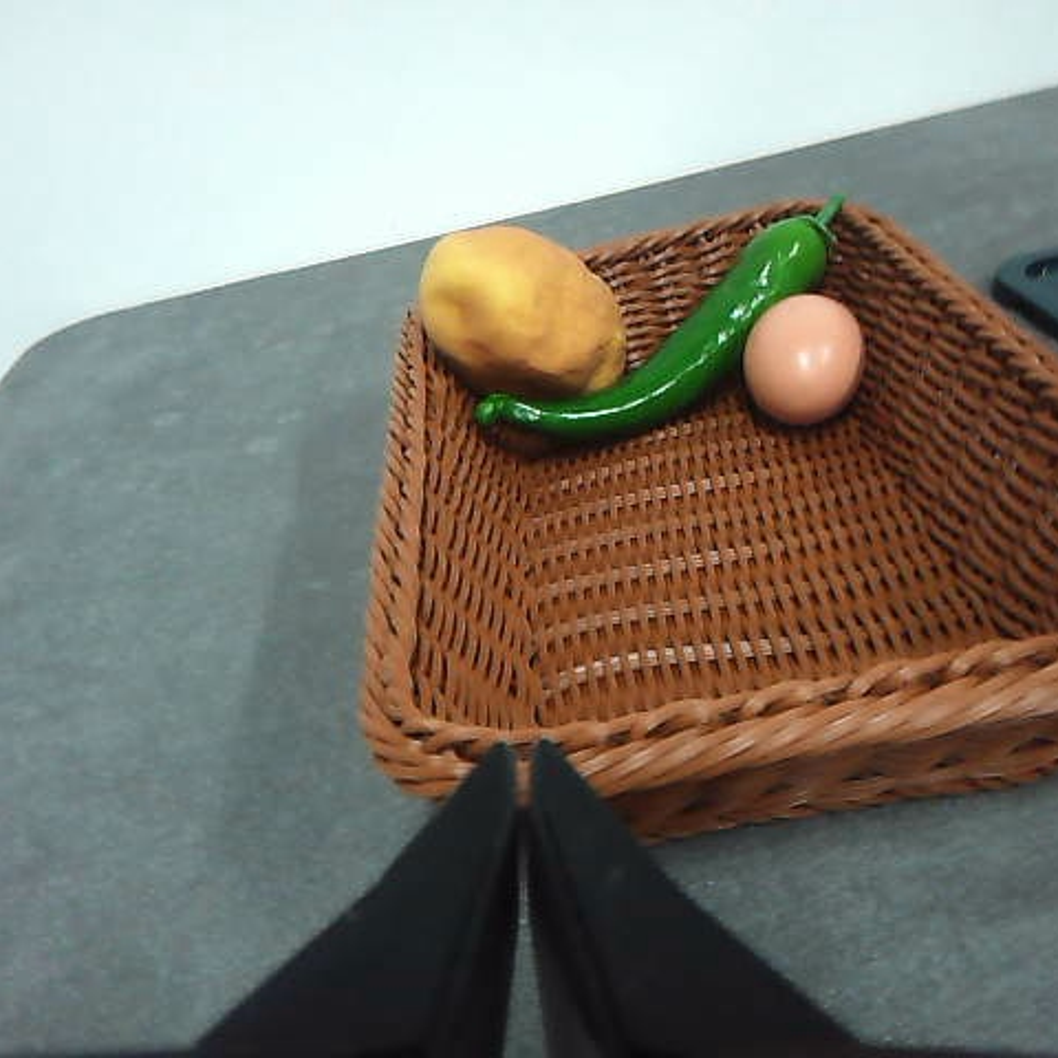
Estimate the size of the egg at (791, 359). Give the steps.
Real size ≈ 4.1 cm
Endpoints: (743, 359), (862, 359)
Size in pixels = 862 − 743 = 119 px
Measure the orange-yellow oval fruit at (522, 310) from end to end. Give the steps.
Real size ≈ 7.6 cm
Endpoints: (419, 310), (618, 310)
Size in pixels = 618 − 419 = 199 px
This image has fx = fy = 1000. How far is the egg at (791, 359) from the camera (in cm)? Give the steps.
Distance = focal length × real size / size in pixels = 1000 × 4.1 / 119 = 34.5 cm
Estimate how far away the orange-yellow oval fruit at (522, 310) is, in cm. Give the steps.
Distance = focal length × real size / size in pixels = 1000 × 7.6 / 199 = 38.2 cm
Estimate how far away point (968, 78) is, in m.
0.699
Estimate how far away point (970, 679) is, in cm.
19.3
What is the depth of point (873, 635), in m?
0.281
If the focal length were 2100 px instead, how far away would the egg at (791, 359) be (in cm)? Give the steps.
Distance = focal length × real size / size in pixels = 2100 × 4.1 / 119 = 72.4 cm
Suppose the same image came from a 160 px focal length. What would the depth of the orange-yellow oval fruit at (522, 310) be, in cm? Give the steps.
Distance = focal length × real size / size in pixels = 160 × 7.6 / 199 = 6.1 cm
